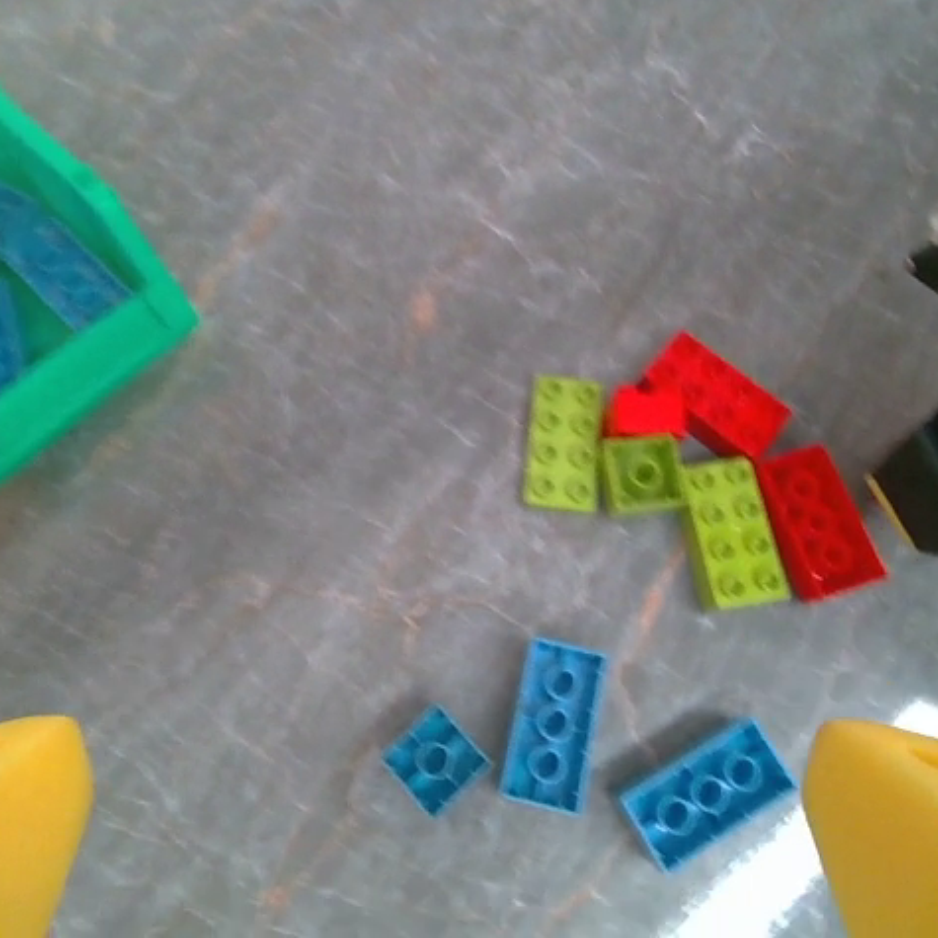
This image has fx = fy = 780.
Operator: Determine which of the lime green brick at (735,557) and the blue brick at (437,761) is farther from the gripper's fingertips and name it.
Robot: lime green brick
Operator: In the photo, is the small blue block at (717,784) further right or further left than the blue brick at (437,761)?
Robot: right
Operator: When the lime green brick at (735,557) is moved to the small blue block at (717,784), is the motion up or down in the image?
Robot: down
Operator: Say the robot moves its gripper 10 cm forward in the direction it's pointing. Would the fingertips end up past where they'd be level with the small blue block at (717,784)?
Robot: Nope.
